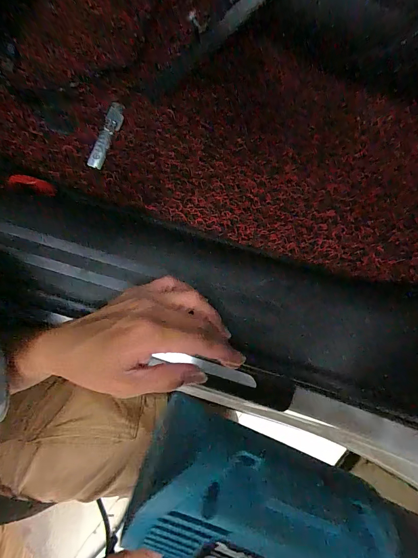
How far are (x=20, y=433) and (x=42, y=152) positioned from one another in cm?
31.4

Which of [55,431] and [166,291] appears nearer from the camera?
[166,291]

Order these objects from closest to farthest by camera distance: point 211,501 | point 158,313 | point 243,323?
point 211,501
point 158,313
point 243,323

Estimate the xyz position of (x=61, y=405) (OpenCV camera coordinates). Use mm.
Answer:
(-180, 155, 387)

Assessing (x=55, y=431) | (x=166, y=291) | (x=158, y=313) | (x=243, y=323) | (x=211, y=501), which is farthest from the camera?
(x=55, y=431)

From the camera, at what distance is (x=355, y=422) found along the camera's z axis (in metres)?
0.273

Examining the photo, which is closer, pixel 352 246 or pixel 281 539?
pixel 281 539

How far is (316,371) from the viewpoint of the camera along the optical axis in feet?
0.887

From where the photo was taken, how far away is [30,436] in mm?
370

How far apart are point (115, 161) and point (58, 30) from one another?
118 millimetres

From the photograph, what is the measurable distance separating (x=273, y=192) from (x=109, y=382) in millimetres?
223

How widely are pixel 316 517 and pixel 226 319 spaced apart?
15.6 centimetres

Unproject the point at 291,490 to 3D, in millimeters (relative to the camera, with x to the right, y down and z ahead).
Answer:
(43, 110, 164)

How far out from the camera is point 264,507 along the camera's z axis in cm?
15.9

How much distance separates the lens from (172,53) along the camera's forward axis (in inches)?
10.54

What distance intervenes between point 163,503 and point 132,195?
249 millimetres

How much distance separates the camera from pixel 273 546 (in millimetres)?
153

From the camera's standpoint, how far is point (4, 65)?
284 millimetres

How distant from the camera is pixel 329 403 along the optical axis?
28.6 centimetres

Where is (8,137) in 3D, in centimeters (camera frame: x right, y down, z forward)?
(-18.4, -13.0, 29.1)

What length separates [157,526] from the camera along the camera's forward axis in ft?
0.492

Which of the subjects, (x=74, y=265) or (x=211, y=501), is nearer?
(x=211, y=501)
